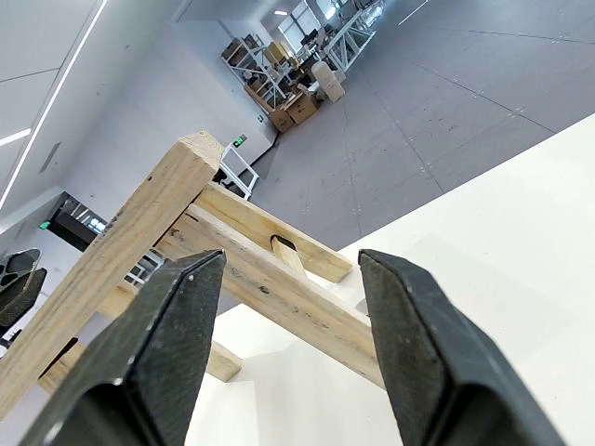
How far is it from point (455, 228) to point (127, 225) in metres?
0.322

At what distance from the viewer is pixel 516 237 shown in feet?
0.872

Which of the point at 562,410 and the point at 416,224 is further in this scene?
the point at 416,224

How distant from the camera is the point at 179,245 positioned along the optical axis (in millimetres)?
171

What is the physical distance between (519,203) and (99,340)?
0.360 m

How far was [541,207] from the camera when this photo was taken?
0.268m

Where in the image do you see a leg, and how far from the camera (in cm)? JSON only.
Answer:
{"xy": [122, 242], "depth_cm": 16.3}

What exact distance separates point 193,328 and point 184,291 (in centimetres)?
1.2

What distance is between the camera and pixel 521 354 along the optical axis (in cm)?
20.4

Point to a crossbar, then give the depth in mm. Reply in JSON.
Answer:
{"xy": [280, 289], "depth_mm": 191}

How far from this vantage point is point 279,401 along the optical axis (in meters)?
0.327

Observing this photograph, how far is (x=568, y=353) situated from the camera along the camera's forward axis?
0.186 metres

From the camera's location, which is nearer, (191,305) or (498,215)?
(191,305)

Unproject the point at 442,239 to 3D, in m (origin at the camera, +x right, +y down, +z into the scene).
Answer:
(0.170, -0.002, 0.326)

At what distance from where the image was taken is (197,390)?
0.258ft

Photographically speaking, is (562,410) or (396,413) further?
(562,410)

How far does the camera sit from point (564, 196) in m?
0.260

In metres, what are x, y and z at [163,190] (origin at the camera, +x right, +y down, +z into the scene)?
(-0.069, -0.027, 0.149)
